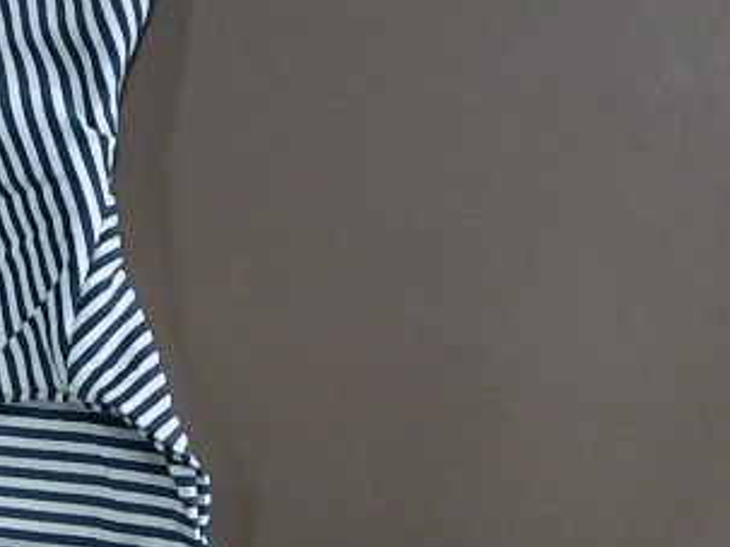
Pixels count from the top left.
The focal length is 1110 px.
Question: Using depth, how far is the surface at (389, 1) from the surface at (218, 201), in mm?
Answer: Approximately 79 millimetres.

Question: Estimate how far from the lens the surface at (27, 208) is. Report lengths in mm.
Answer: Approximately 339 millimetres.

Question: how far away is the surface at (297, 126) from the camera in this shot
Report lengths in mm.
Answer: Approximately 344 millimetres.

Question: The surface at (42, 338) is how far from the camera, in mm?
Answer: Approximately 333 millimetres.

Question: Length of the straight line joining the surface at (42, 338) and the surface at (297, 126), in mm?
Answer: Approximately 100 millimetres.

